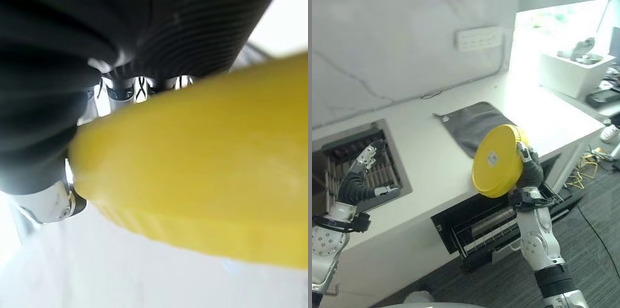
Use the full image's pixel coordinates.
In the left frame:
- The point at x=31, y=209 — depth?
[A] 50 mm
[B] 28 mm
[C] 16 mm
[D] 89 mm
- D
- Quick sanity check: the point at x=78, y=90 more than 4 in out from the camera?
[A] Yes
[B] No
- B
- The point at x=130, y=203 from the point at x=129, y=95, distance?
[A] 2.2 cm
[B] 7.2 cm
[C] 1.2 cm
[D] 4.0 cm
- B
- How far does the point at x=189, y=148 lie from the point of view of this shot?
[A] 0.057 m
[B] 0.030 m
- A
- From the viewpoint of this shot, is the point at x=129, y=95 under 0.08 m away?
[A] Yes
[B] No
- B
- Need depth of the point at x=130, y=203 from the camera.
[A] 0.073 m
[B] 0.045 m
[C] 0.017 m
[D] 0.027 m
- A
